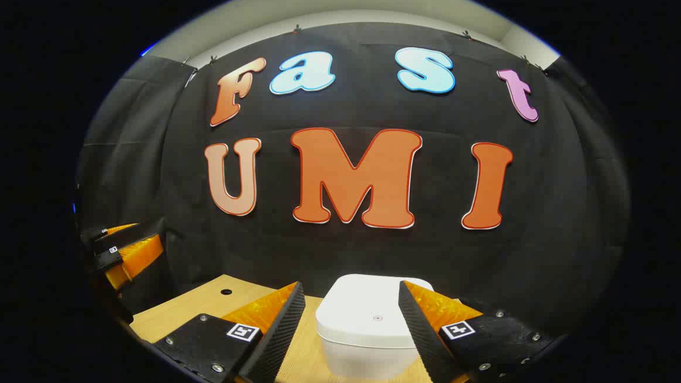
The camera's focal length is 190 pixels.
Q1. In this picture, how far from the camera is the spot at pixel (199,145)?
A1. 23 inches

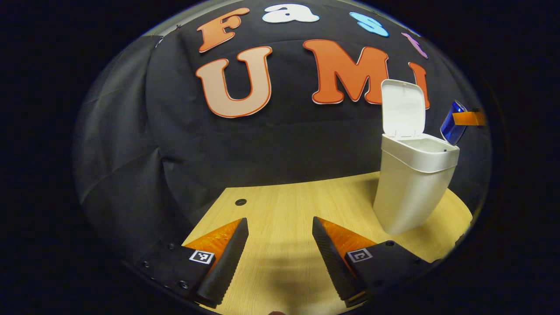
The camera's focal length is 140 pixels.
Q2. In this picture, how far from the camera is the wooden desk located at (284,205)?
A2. 20 inches

